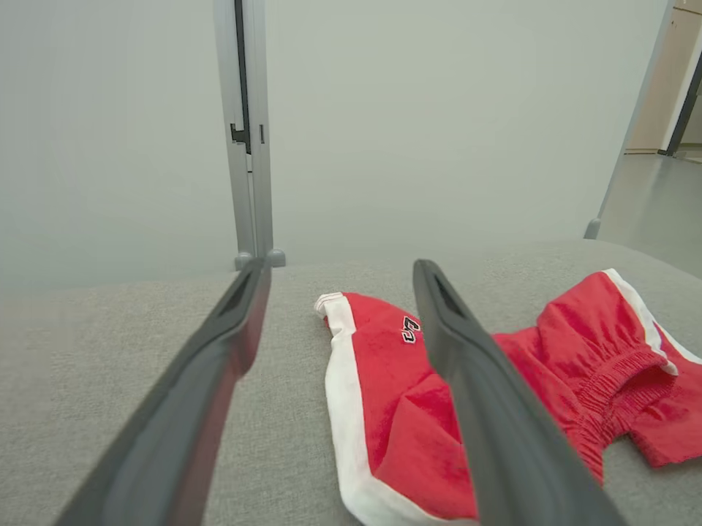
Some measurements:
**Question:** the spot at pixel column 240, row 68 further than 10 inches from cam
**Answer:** yes

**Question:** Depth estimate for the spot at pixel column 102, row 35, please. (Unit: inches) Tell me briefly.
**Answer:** Looks like 20.0 inches.

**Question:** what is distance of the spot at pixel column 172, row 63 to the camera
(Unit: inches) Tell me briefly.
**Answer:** 22.0 inches from the camera.

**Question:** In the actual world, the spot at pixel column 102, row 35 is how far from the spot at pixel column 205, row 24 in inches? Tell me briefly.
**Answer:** Estimated: 6.2 inches.

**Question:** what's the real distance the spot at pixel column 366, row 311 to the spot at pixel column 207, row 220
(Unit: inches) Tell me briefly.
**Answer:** Just about 20.1 inches.

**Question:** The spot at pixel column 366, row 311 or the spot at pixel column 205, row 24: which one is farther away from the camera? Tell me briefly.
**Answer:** I'd go with the spot at pixel column 205, row 24.

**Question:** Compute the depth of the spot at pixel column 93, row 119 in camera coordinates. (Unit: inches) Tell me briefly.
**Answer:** Maybe 21.9 inches.

